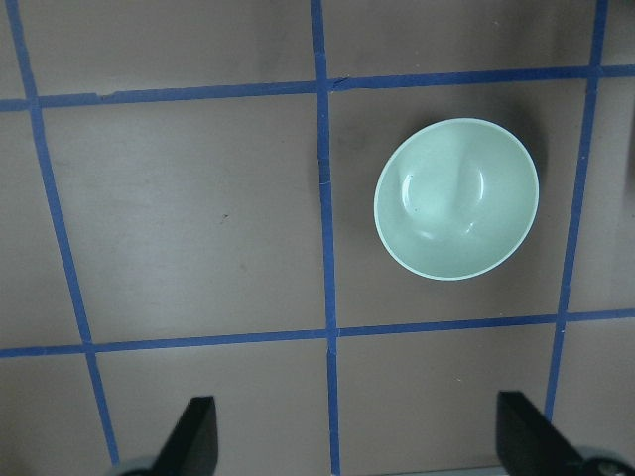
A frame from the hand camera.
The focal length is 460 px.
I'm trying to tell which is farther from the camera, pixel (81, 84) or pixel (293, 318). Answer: pixel (293, 318)
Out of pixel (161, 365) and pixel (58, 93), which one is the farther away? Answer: pixel (161, 365)
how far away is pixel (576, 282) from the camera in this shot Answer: roughly 0.462 m
